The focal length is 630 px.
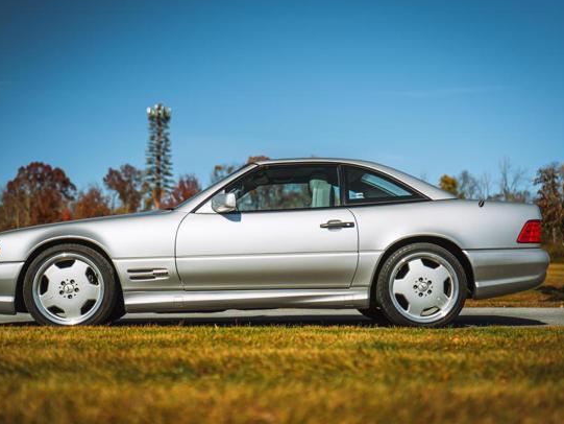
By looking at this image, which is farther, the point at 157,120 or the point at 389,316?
the point at 157,120

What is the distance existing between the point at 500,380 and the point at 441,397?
54 cm

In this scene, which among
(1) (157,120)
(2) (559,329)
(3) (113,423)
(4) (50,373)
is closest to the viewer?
(3) (113,423)

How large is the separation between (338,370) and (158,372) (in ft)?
2.92

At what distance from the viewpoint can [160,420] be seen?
2266mm

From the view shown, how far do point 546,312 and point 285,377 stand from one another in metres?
6.13

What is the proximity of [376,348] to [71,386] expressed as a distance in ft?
6.22

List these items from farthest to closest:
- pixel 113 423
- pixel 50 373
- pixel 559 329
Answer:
1. pixel 559 329
2. pixel 50 373
3. pixel 113 423

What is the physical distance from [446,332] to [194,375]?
2646 millimetres

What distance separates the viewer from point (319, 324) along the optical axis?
6265mm

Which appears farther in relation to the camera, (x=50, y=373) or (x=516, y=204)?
(x=516, y=204)

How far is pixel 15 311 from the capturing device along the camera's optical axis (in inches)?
221

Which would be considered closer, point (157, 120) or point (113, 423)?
point (113, 423)

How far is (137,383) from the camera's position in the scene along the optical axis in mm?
2834

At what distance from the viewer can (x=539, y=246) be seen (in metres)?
5.92

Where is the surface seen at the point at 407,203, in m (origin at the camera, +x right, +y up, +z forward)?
(1.14, 0.08, 5.83)

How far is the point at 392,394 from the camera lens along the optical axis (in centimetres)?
264

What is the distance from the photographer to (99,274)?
552 centimetres

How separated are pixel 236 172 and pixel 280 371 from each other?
3.06m

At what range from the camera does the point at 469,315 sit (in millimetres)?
7508

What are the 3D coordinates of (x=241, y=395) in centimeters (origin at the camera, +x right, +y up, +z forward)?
(-16, -74, 256)

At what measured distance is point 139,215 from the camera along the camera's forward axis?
572 cm

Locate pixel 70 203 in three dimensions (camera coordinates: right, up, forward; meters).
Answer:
(-21.99, 0.92, 65.14)
